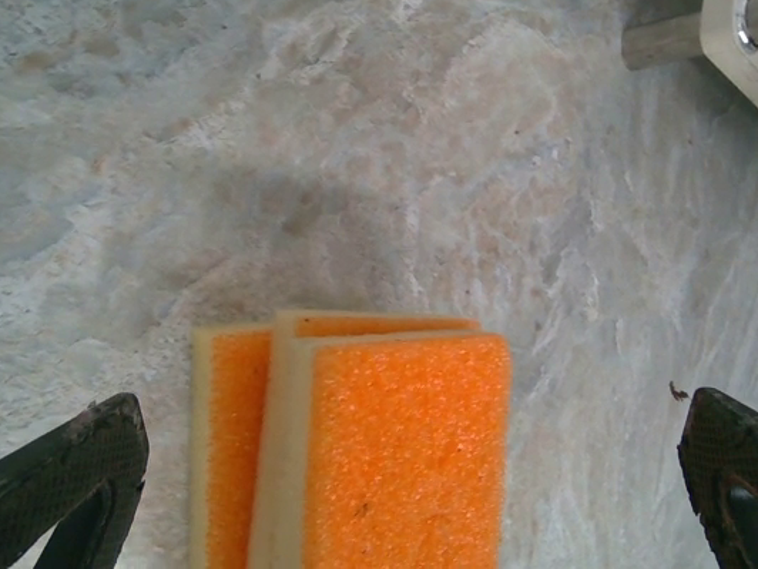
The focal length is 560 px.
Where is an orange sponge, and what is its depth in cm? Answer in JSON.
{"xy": [383, 447], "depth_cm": 14.3}
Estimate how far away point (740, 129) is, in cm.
44.4
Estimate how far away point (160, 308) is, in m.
0.168
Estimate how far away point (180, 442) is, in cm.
17.2
